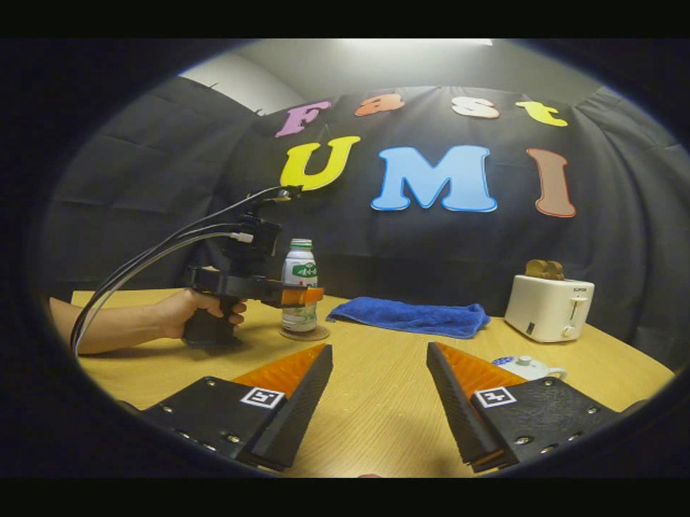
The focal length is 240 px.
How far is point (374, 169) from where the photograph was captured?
2.297 feet

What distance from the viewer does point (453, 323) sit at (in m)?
0.434

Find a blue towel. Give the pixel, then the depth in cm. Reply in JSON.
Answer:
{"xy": [409, 317], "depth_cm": 47.3}

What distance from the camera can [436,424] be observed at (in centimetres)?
14.3

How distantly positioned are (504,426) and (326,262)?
730 millimetres

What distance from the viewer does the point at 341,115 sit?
2.722 feet

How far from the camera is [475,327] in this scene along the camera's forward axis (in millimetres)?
409

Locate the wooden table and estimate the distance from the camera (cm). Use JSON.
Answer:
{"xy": [380, 416], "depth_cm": 16.3}

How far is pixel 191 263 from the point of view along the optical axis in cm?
85.0

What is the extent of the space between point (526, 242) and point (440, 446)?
60.8 centimetres

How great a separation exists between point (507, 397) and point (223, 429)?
101mm

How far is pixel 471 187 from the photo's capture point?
0.562 meters

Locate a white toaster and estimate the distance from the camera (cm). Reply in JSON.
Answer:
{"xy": [549, 309], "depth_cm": 29.7}

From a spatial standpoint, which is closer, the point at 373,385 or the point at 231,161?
the point at 373,385

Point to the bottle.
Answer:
(300, 276)

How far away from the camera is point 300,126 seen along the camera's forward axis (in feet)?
2.994

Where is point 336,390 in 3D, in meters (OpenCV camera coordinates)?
(-0.011, 0.156, 0.211)

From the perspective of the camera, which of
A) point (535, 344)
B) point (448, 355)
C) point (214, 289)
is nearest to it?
point (448, 355)

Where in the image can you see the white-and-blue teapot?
[527, 368]

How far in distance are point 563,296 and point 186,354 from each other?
0.611 meters

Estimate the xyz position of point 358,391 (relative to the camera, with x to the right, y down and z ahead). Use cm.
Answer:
(1.2, 15.7, 21.1)

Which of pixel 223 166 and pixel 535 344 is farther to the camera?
pixel 223 166

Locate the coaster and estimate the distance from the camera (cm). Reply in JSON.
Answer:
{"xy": [308, 334], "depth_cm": 39.5}
